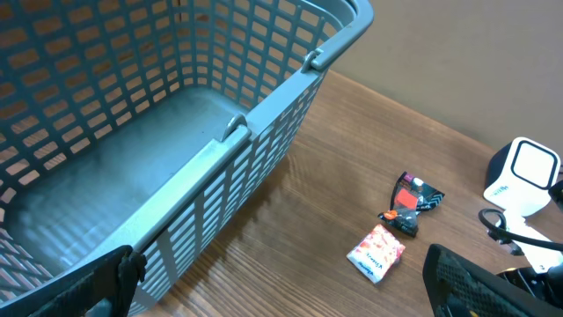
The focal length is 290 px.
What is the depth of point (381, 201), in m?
0.501
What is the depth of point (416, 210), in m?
0.483
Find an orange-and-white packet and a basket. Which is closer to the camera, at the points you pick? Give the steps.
Orange-and-white packet: at (378, 251), depth ≈ 40.9 cm
Basket: at (159, 89), depth ≈ 48.1 cm
Comparison: 40.9 < 48.1
Answer: orange-and-white packet
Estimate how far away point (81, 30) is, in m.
0.331
